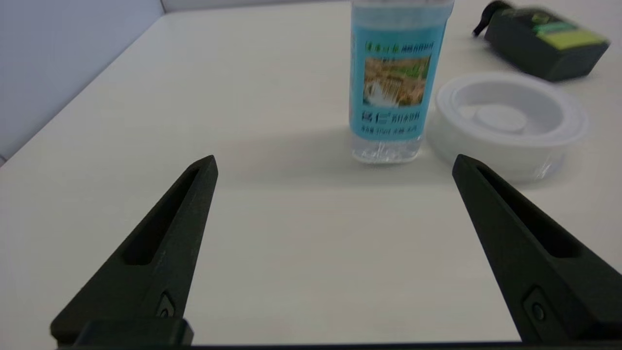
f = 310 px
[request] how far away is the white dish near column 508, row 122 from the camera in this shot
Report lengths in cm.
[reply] 24.6
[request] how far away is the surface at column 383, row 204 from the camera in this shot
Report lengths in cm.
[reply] 22.4
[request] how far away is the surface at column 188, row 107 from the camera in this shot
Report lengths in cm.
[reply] 33.5
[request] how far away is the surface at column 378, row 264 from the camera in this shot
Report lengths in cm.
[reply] 19.2
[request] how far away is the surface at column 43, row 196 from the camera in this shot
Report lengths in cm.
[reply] 25.4
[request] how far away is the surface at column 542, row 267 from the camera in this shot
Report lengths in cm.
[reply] 7.4
